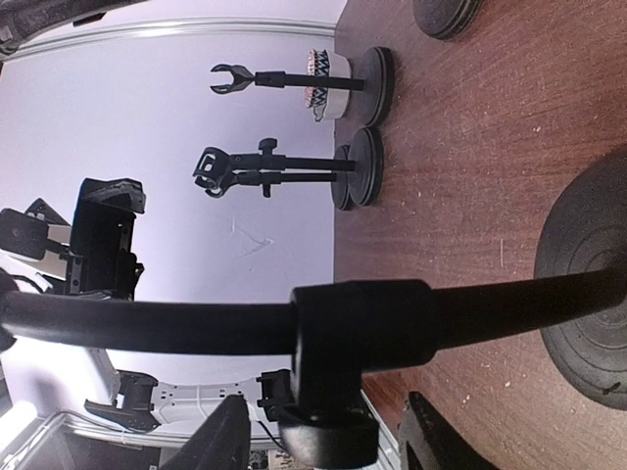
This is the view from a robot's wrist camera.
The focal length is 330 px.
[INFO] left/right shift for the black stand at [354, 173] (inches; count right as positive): 2
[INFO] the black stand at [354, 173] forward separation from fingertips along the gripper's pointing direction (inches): 16
